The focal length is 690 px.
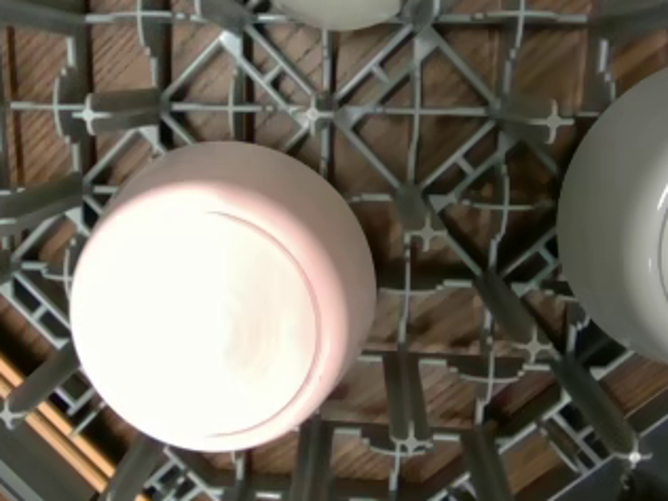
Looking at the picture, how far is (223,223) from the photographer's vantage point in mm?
222

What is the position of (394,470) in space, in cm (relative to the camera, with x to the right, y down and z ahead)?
(2.9, 10.8, 33.8)

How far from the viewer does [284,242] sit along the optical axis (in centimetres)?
22.5

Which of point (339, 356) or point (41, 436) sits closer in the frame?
point (339, 356)

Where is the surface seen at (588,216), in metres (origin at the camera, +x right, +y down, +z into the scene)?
(0.090, -0.012, 0.250)

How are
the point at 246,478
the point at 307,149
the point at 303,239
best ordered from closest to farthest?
the point at 303,239, the point at 307,149, the point at 246,478

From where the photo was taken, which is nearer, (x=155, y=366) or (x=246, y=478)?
(x=155, y=366)

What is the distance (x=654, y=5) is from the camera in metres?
0.235

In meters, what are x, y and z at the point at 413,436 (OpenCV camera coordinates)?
(0.030, 0.071, 0.264)

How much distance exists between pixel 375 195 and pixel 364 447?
0.415ft

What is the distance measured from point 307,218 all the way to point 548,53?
0.446 ft

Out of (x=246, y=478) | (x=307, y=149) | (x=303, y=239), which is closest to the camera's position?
(x=303, y=239)

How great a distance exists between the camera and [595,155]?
0.252 metres

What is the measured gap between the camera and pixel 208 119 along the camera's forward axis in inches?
11.90

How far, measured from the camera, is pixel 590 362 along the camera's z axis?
1.035 feet

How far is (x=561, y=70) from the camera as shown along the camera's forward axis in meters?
0.297

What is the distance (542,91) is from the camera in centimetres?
29.9

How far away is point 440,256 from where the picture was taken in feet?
1.025

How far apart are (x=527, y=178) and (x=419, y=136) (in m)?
0.050

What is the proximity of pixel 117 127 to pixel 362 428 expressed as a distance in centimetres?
18.0

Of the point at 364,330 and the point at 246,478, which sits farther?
the point at 246,478

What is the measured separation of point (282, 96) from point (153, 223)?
101 millimetres

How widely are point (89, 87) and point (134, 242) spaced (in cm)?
11.4
